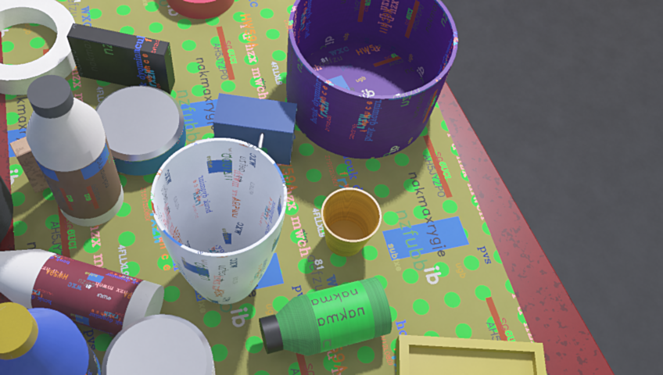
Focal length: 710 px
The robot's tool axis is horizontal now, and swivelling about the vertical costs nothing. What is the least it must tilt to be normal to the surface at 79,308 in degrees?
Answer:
44°
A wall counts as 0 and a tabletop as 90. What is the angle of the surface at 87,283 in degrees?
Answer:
87°
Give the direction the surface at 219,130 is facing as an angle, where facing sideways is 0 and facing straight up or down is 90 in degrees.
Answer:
0°
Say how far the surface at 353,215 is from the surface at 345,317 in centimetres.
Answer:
11.6 cm
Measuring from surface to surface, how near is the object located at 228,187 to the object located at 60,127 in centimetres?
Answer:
7.0 cm
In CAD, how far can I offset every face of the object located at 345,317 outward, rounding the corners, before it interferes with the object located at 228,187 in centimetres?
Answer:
2.4 cm
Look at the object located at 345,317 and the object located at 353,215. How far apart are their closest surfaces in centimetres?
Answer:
3.0 cm
